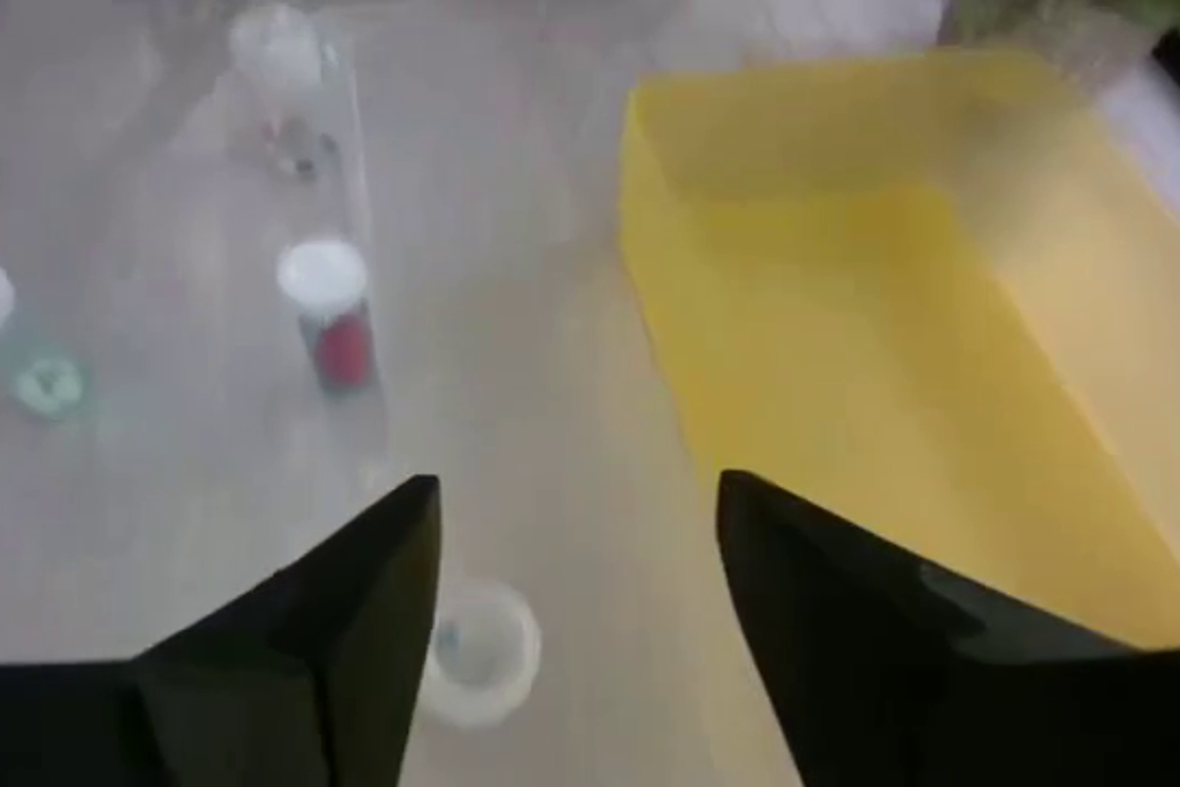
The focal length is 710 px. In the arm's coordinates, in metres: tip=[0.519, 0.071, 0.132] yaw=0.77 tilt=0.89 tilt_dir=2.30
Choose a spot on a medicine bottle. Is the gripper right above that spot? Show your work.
Medicine bottle: pixel (484, 652)
Spot straight below the gripper: (543, 666)
Offset right in the image ≈ -0.018 m
Offset up in the image ≈ 0.004 m
Image right, in the arm's axes = (cos(yaw), sin(yaw)) = (cos(0.77), sin(0.77)) = (0.718, 0.696)
Image up, in the arm's axes = (-sin(yaw), cos(yaw)) = (-0.696, 0.718)
Move = offset right × image right + offset up × image up = -0.018 × (0.718, 0.696) + 0.004 × (-0.696, 0.718) = (-0.016, -0.010) m
New position = tip + move = (0.519, 0.071) + (-0.016, -0.010) = (0.503, 0.061) m
Distance to move = √((-0.016)² + (-0.010)²) = 0.019 m
Lined up (within 0.02 m)? 0.019 < 0.02, so yes
